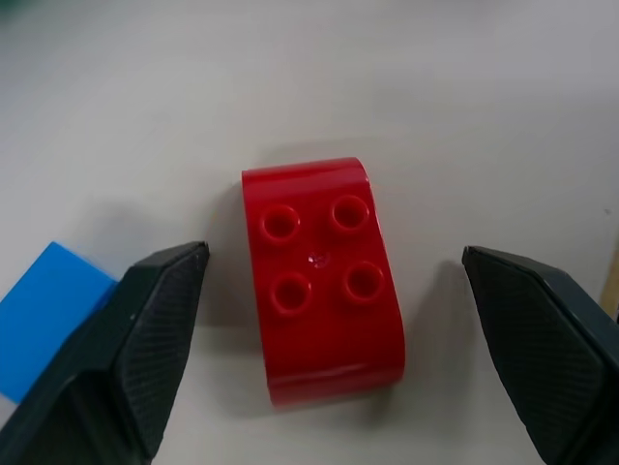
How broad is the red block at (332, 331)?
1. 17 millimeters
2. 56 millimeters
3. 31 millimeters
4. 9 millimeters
3
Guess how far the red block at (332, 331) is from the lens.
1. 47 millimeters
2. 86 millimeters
2
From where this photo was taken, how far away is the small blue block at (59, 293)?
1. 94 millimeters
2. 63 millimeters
1
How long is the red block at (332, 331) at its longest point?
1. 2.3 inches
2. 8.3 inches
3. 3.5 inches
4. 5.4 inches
1
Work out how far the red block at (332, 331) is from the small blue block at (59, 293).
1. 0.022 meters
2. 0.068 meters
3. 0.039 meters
2
